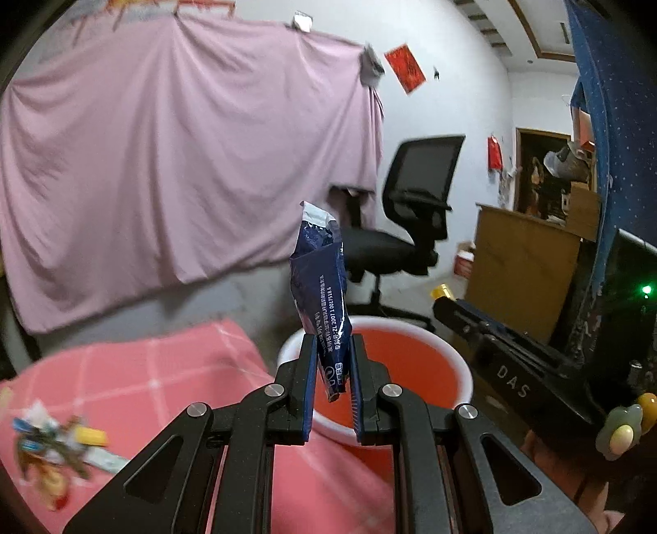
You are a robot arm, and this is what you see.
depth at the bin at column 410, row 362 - 0.419 metres
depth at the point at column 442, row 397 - 0.329 metres
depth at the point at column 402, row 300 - 1.598 metres
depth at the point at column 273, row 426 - 0.063 metres
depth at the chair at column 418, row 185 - 0.968 metres
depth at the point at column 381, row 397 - 0.072 metres
